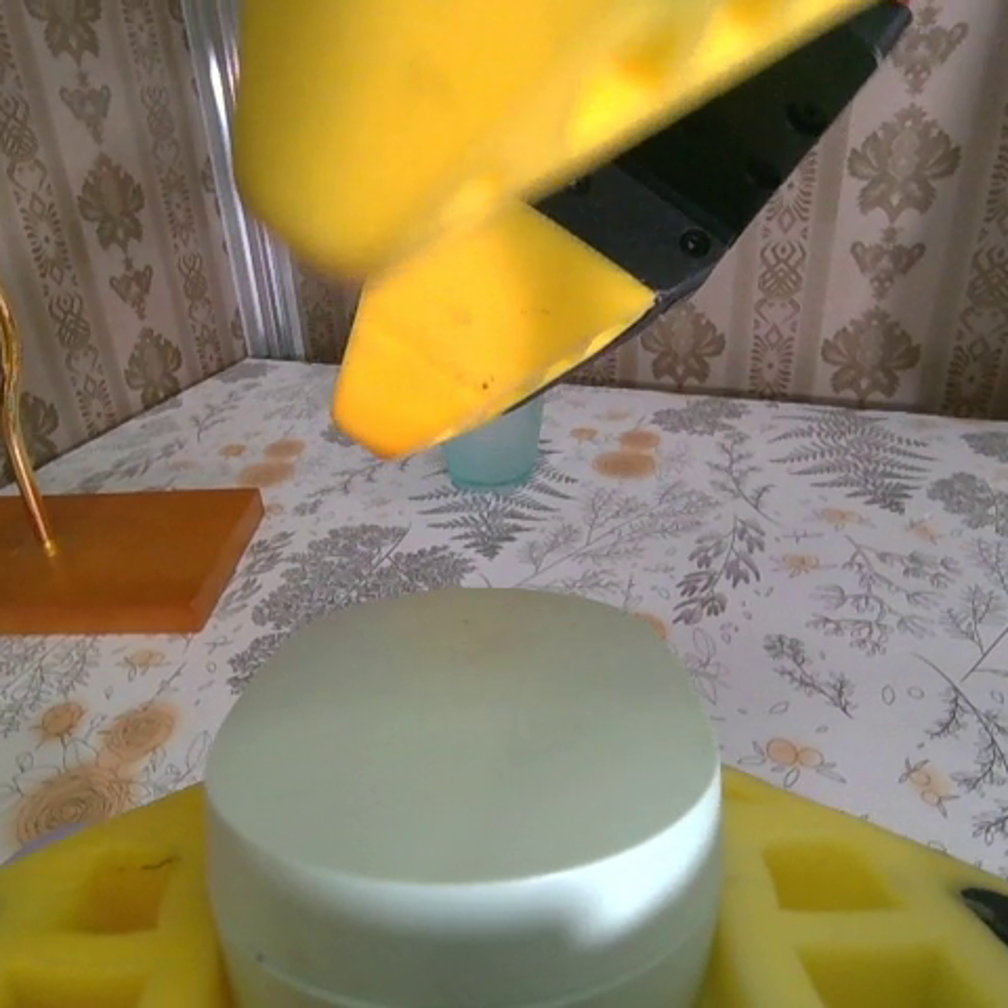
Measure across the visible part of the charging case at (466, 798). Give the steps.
True span ~ 3.7 cm
Endpoints: (208, 798), (719, 798)
Span in pixels = 719 - 208 = 511 px
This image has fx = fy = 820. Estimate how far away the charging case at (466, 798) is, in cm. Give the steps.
Distance = focal length * true span / span in pixels = 820 * 3.7 / 511 = 5.9 cm
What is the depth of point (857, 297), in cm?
60.3
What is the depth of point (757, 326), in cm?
64.2
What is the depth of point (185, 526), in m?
0.461
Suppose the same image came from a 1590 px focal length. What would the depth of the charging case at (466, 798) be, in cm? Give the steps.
Distance = focal length * true span / span in pixels = 1590 * 3.7 / 511 = 11.5 cm
